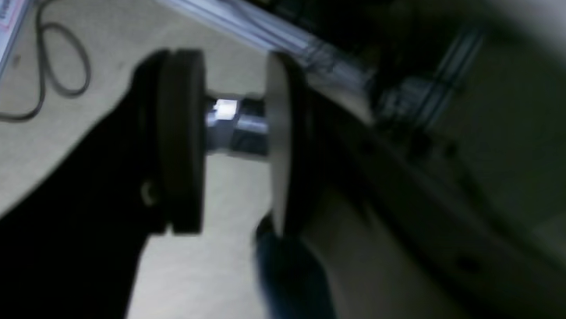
The spot at (x=169, y=263) is it farther from camera than the spot at (x=546, y=305)? Yes or no?
Answer: Yes
The spot at (x=236, y=186) is it farther from camera than the spot at (x=149, y=26)? Yes or no?
Answer: Yes
Guess how far the spot at (x=173, y=282) is from the lens. Tell me briefly.
Answer: The camera depth at the spot at (x=173, y=282) is 1022 mm.
Camera distance of the spot at (x=206, y=306)? Tell me briefly.
Answer: The spot at (x=206, y=306) is at a depth of 1076 mm.
